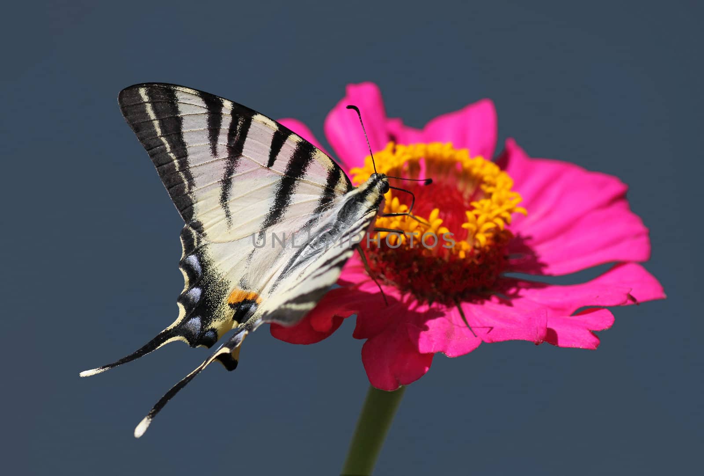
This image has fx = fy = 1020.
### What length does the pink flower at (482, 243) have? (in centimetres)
5.9

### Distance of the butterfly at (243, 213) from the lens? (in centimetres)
14.6

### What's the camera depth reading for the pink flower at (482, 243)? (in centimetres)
15.1

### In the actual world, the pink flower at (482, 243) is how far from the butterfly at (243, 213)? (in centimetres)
3.5

